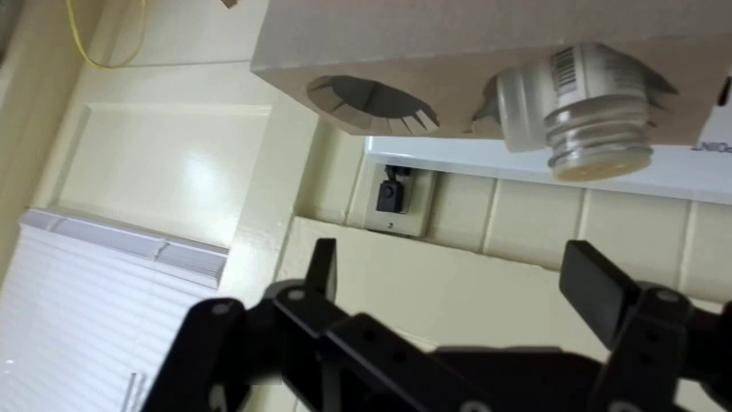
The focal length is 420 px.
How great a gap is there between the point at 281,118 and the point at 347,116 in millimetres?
307

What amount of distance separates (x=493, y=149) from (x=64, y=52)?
1.22m

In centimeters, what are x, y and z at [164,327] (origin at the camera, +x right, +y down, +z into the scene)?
(-34.9, 20.4, 71.5)

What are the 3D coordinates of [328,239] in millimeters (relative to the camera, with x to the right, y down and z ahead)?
(-15, 12, 153)

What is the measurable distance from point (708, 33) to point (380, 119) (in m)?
0.18

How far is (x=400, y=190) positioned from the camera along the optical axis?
1.498 ft

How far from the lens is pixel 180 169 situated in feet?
2.74

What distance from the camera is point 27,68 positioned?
41.35 inches

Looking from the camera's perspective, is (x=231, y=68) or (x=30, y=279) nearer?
(x=231, y=68)

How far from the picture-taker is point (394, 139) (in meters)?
0.42

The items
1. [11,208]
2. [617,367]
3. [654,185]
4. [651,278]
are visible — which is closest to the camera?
[617,367]

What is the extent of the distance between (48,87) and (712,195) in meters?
1.37

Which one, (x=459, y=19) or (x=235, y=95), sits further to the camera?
(x=235, y=95)

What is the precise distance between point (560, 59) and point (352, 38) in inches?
3.62

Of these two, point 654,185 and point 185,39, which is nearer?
point 654,185

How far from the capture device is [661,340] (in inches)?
3.54

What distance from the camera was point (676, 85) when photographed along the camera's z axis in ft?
0.54

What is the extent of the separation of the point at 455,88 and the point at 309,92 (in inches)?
3.77

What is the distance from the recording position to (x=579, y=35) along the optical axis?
15.0 cm

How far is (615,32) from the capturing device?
14.5 centimetres

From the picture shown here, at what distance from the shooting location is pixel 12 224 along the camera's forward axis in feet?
3.44

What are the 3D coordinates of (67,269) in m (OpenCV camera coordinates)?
(-0.637, 0.130, 0.888)

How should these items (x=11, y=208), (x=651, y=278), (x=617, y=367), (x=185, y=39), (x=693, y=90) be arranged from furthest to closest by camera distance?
1. (x=11, y=208)
2. (x=185, y=39)
3. (x=651, y=278)
4. (x=693, y=90)
5. (x=617, y=367)
